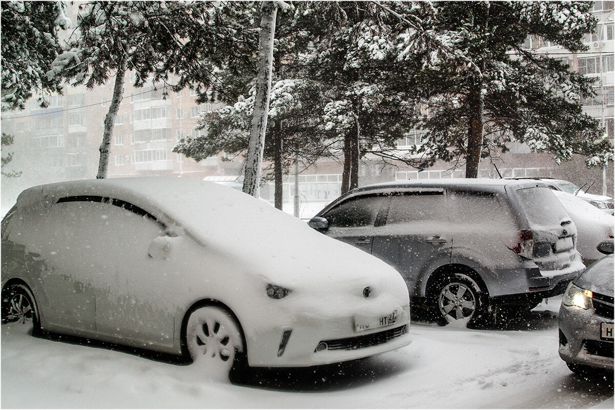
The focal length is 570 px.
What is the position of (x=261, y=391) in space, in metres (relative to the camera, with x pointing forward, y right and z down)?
(4.34, -0.35, 1.42)

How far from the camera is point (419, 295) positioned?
22.6ft

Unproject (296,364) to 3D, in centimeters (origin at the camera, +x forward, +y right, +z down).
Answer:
(433, -8, 121)

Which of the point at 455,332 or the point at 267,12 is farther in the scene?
the point at 267,12

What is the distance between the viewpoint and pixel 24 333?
552cm

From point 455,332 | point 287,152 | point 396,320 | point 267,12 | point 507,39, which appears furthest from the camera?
point 287,152

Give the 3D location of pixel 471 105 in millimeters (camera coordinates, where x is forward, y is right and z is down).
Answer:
(19766, 5682, -3448)

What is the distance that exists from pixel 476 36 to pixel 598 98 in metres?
32.9

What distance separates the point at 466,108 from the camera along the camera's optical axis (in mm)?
19812

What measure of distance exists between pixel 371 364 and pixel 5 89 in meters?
11.5

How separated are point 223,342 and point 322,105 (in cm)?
1827

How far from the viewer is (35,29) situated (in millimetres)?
11586

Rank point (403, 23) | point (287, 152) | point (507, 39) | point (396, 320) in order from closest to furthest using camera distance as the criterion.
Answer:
point (396, 320), point (403, 23), point (507, 39), point (287, 152)

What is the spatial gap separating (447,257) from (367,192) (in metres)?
1.53

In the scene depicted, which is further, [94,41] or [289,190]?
[289,190]

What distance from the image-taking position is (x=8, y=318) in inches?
226

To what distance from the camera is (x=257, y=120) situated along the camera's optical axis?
10.4m

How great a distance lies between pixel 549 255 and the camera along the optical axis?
21.2ft

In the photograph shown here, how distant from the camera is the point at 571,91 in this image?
2077cm

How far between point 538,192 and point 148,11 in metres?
8.50

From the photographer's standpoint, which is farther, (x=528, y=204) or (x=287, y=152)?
(x=287, y=152)

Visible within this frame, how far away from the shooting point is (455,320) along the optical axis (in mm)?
6613

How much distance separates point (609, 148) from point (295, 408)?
21548 millimetres
